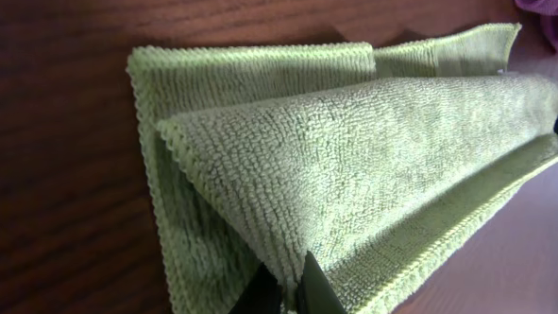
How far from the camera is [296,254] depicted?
84 mm

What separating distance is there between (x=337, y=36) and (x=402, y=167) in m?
0.068

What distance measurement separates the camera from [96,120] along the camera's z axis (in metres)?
0.085

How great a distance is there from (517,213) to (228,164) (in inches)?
11.95

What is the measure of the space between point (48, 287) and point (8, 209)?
0.071ft

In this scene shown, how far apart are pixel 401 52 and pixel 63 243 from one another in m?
0.170

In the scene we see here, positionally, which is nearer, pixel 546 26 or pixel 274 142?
pixel 274 142

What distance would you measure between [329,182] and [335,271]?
34 millimetres

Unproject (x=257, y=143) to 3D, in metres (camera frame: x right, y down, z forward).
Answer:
(-0.006, -0.004, 0.091)

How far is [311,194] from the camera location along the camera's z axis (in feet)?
0.329

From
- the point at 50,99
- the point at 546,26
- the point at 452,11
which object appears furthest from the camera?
the point at 546,26

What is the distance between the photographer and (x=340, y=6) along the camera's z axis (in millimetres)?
146

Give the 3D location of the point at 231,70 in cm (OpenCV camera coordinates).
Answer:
(-1.6, -2.9, 10.4)

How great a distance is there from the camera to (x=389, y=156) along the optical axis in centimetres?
13.0

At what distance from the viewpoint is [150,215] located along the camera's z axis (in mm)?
92

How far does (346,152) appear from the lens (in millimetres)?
113

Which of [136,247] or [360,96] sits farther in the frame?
[360,96]

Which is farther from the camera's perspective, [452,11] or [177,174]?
[452,11]

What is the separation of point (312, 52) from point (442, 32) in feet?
0.440

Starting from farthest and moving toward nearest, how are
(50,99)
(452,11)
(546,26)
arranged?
(546,26) → (452,11) → (50,99)

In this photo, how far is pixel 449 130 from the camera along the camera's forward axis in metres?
0.162

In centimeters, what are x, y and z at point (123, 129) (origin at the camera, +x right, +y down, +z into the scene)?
(-4.5, -0.8, 8.9)

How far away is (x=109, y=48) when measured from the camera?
0.289 ft
